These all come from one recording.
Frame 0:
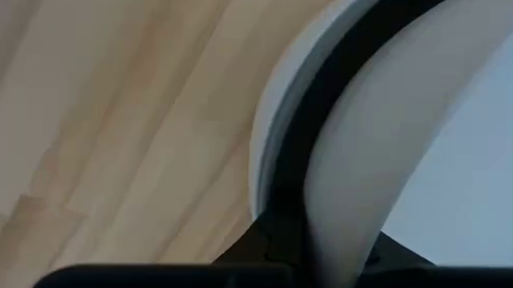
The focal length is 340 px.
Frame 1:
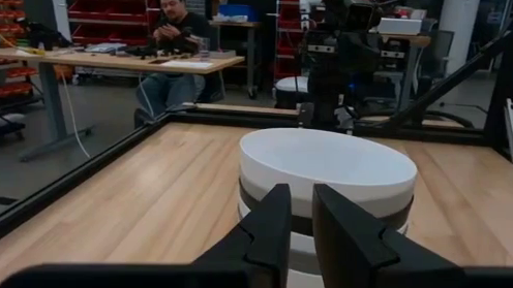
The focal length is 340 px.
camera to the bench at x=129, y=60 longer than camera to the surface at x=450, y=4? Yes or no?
no

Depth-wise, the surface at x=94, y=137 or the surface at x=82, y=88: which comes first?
the surface at x=94, y=137

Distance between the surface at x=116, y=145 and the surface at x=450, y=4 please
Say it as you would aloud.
four thousand nine hundred sixty-seven millimetres

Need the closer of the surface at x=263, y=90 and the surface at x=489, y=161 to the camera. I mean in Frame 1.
the surface at x=489, y=161

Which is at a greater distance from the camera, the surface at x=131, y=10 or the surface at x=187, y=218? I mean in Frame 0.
the surface at x=187, y=218

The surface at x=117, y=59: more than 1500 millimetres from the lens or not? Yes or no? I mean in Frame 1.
yes

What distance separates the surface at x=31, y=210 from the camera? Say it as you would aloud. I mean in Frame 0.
one hundred forty-eight millimetres

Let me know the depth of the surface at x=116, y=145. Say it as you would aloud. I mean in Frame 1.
six hundred twenty-one millimetres

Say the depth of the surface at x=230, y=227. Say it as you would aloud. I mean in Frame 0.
one hundred seventy-five millimetres

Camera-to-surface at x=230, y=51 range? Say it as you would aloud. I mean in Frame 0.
one hundred forty-three millimetres

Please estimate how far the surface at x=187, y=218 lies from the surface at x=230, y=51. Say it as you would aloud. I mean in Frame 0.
eighty-three millimetres

